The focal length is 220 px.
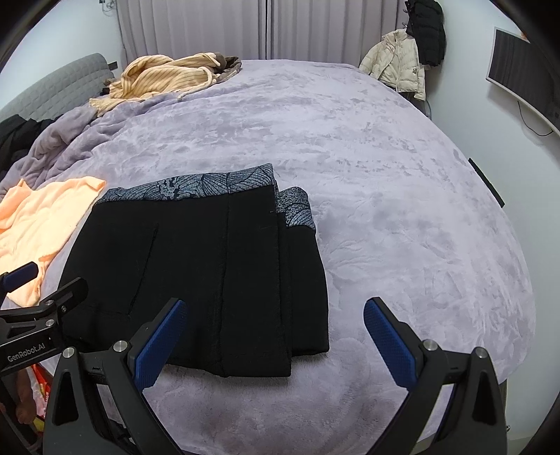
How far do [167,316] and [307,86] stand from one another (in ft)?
2.678

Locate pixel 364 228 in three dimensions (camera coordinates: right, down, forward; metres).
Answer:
(0.109, -0.013, 0.245)

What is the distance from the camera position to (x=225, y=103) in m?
0.496

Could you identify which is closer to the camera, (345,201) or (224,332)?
(224,332)

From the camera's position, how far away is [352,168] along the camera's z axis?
0.319 m

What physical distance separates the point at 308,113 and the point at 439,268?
43.6cm

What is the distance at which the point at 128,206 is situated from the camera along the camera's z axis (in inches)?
8.13

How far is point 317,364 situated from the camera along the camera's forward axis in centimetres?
15.9

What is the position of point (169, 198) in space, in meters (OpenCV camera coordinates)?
(-0.116, -0.044, 0.215)

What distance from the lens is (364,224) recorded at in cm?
24.8

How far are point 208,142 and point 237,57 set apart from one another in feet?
3.164

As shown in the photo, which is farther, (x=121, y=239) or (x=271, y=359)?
(x=121, y=239)

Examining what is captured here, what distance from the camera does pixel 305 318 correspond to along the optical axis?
0.150 meters

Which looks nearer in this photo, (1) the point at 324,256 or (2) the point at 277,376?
(2) the point at 277,376

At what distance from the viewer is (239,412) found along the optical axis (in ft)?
0.451

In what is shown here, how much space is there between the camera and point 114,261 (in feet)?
0.554

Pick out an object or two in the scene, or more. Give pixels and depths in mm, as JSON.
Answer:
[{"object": "purple blanket", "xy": [385, 175], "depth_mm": 306}]

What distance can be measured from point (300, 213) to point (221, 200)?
78mm
